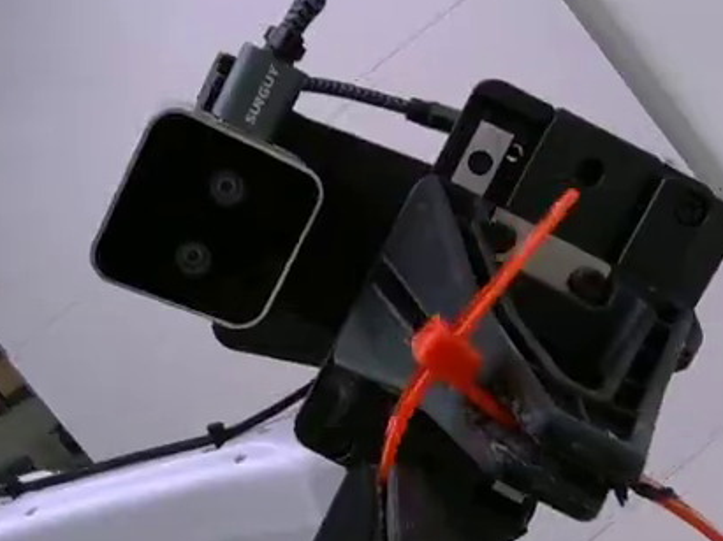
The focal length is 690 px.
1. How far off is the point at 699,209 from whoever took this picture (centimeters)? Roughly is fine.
Approximately 15 centimeters
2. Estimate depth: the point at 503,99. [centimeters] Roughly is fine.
Approximately 16 centimeters
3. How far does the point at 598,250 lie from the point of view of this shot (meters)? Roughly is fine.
Approximately 0.16 meters
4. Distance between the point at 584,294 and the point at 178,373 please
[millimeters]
Approximately 732 millimeters
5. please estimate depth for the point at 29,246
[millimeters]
Approximately 803 millimeters
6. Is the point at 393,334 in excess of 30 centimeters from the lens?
No
